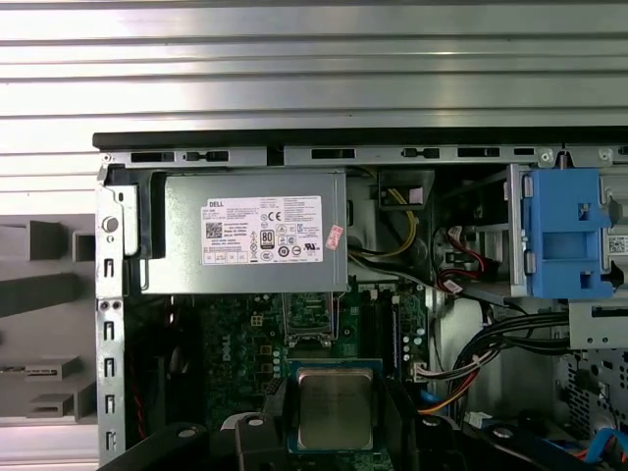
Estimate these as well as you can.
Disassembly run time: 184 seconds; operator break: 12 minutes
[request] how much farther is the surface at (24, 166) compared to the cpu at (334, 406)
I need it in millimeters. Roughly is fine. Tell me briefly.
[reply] By about 255 millimeters.
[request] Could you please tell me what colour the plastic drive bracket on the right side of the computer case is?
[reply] The plastic drive bracket is blue.
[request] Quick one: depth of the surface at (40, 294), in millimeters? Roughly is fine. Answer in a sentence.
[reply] The camera is 352 millimeters from the surface at (40, 294).
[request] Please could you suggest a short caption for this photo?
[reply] Gripper holding a chip over an open computer
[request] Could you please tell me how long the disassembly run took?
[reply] The disassembly run took 184 seconds.
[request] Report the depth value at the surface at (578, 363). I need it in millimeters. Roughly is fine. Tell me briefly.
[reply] 385 millimeters from the camera.
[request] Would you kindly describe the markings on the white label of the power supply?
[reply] The white label has a DELL logo, small printed text, a square code and several certification symbols.
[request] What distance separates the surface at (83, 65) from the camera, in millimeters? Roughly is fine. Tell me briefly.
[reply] Depth: 408 millimeters.
